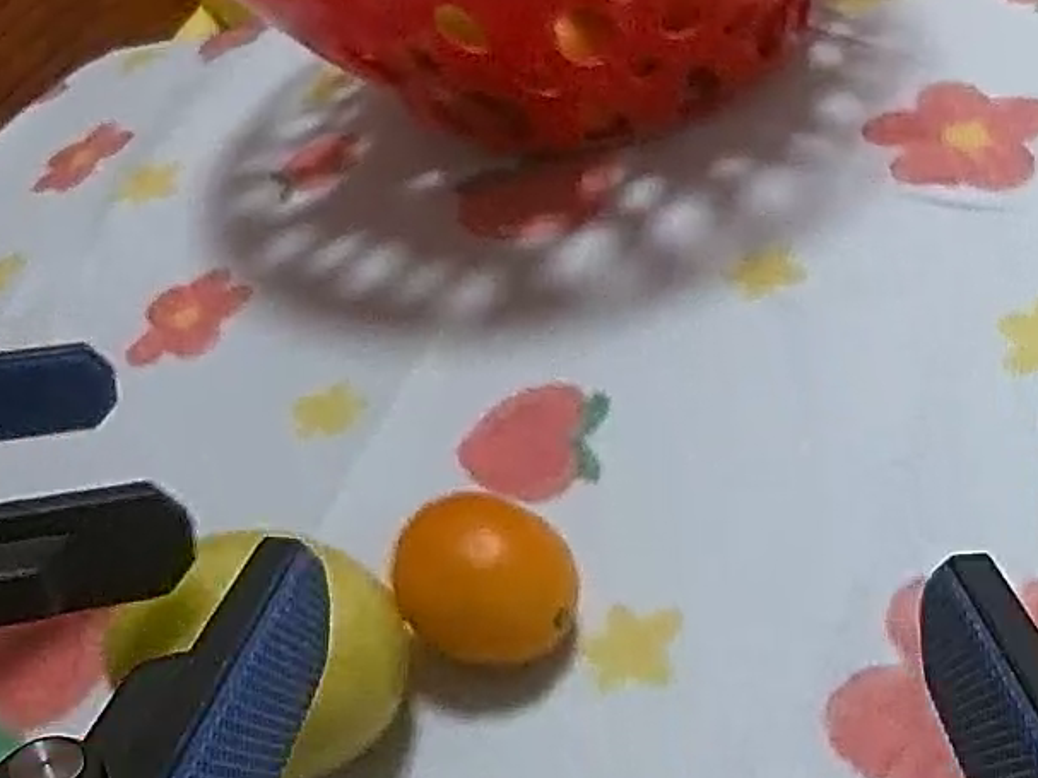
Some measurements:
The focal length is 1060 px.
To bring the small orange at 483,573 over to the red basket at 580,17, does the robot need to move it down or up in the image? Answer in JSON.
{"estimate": "up"}
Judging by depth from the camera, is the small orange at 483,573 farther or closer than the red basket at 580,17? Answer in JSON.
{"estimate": "closer"}
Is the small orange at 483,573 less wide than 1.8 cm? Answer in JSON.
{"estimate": false}
